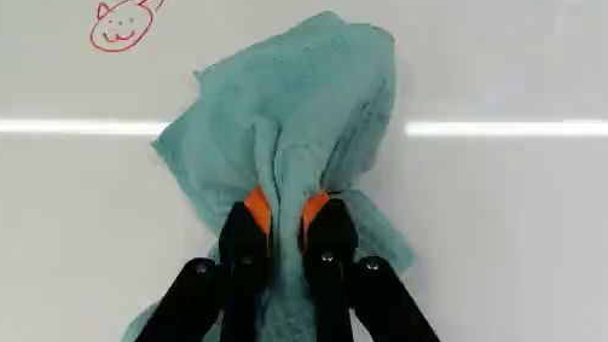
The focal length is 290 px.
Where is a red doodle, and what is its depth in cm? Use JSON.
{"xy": [123, 24], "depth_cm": 28.0}
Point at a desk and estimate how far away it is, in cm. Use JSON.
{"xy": [516, 253], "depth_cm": 18.7}
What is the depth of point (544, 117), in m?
0.216
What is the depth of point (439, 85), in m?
0.232
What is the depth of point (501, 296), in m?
0.180
